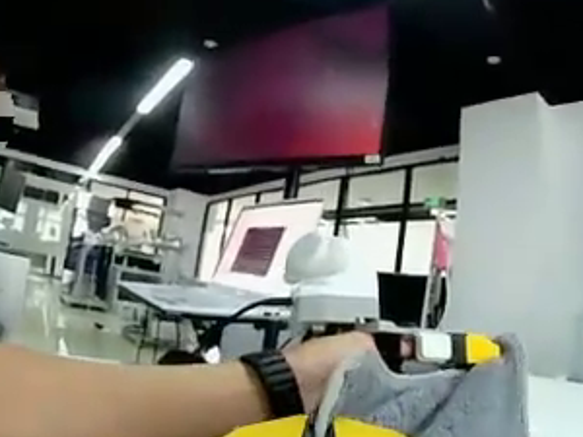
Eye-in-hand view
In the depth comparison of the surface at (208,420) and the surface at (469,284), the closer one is the surface at (208,420).
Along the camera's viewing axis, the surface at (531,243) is 2.41 metres out.
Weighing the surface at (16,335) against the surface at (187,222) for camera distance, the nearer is the surface at (16,335).
